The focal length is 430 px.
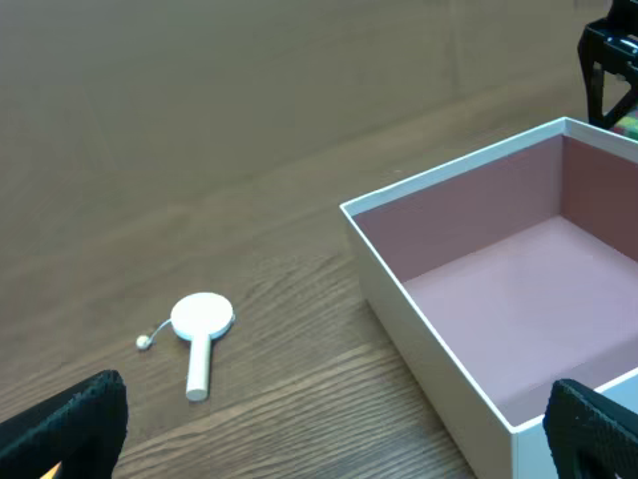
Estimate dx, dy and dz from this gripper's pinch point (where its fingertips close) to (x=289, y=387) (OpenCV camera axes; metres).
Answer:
(-0.024, 0.068, 0.203)

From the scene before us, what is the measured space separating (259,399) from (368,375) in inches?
3.02

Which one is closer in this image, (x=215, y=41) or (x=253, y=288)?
(x=253, y=288)

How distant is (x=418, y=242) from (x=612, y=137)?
0.15 m

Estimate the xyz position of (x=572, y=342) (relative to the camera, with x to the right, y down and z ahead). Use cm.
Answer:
(15.9, 6.5, 26.2)

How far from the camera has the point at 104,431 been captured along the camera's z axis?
0.09 metres

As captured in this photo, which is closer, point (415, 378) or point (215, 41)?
point (415, 378)

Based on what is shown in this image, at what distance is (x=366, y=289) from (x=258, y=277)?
0.419 ft

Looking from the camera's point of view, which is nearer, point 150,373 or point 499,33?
point 150,373

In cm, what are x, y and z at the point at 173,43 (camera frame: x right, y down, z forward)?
(-16.8, -22.7, 50.5)

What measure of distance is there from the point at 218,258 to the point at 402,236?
21.4 cm

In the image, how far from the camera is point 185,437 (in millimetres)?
290

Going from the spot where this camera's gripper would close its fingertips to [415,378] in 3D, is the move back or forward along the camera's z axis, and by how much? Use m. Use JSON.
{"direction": "forward", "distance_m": 0.180}

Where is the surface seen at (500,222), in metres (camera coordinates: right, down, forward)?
(0.149, -0.014, 0.348)

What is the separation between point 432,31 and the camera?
1.859 feet

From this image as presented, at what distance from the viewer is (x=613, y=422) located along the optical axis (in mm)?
71

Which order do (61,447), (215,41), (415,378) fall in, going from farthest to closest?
(215,41) → (415,378) → (61,447)

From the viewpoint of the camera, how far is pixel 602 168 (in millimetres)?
303

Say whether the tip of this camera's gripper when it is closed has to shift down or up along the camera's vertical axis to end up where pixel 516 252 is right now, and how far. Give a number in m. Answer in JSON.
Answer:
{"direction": "up", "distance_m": 0.024}

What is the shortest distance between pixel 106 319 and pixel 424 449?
0.33 metres

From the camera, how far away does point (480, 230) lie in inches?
13.66

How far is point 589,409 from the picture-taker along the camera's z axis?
78 millimetres

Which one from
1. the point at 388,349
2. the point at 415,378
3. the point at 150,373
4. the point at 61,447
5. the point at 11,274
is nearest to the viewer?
the point at 61,447

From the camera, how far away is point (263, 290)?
0.39 metres

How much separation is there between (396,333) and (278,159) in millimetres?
389

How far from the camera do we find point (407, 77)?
23.25 inches

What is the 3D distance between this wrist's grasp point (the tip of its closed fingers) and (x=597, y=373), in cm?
22.1
